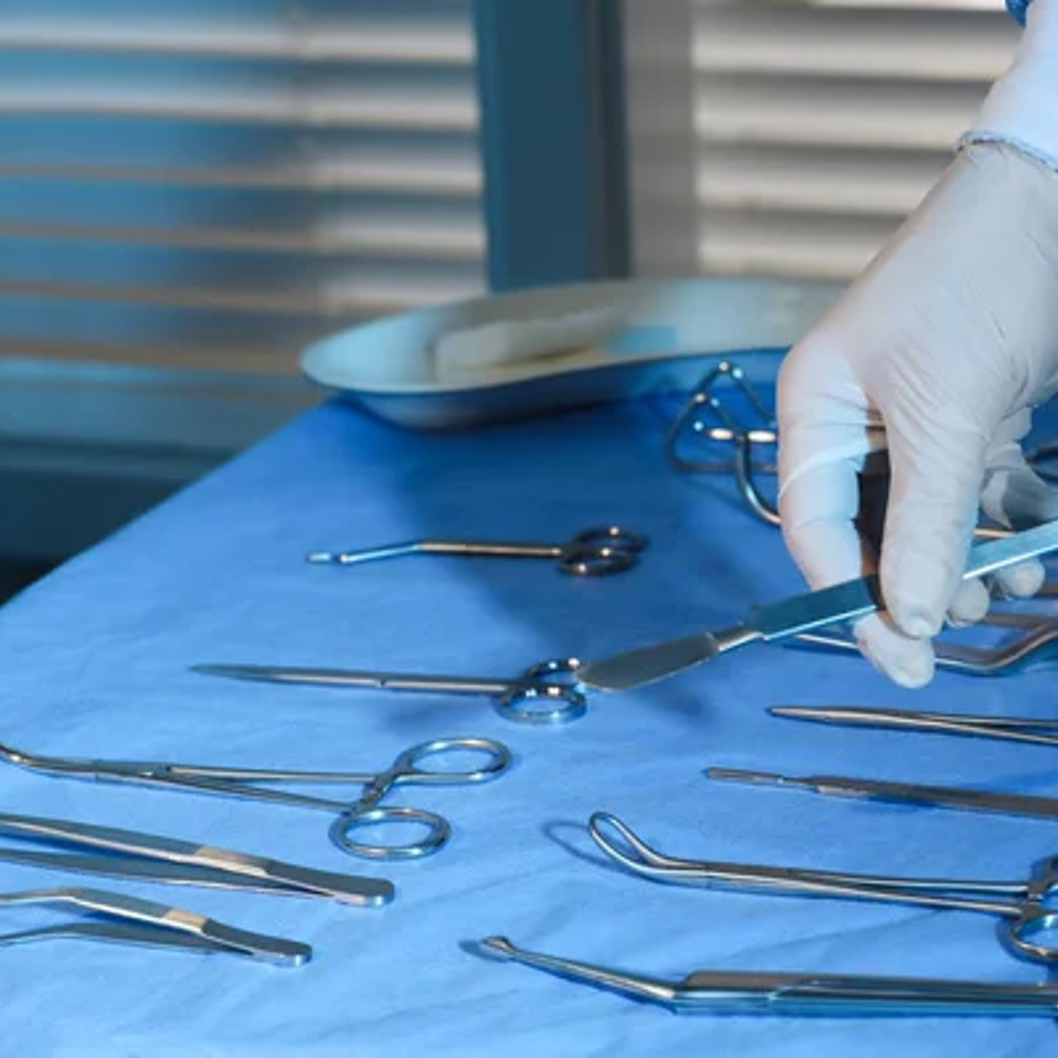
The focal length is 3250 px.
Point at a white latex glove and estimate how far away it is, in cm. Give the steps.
Pixel: (942, 392)
Edges: (863, 651), (1032, 160)
Span in the image = sqrt((1032 - 863)^2 + (651 - 160)^2) = 519 px
Real span ≈ 16.9 cm
Distance = focal length * real span / span in the image = 3250 * 16.9 / 519 = 105.8 cm
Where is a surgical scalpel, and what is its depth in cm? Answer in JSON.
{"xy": [829, 607], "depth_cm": 103.4}
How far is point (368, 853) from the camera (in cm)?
102.2
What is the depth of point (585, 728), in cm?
111.9
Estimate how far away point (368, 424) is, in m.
1.481
